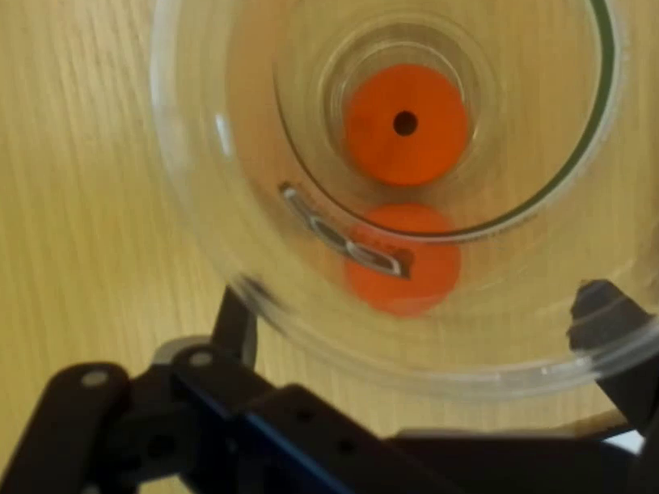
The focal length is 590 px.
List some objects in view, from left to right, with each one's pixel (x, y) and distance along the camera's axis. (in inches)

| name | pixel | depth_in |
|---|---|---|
| orange round disc | [407, 124] | 7.2 |
| orange round disc | [431, 271] | 7.5 |

